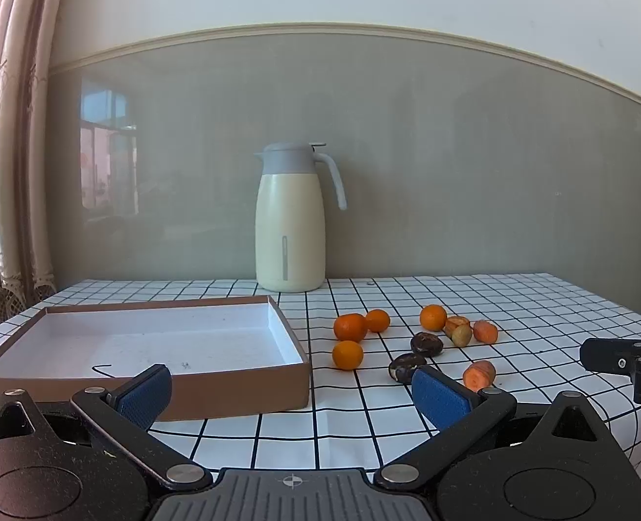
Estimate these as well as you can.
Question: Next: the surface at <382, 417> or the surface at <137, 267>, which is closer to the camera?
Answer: The surface at <382, 417>

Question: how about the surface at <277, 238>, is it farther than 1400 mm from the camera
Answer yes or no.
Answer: No

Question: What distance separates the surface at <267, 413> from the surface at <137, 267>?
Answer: Roughly 608 mm

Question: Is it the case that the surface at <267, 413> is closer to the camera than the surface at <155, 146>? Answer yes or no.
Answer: Yes

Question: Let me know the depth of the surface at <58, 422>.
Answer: Roughly 71 mm

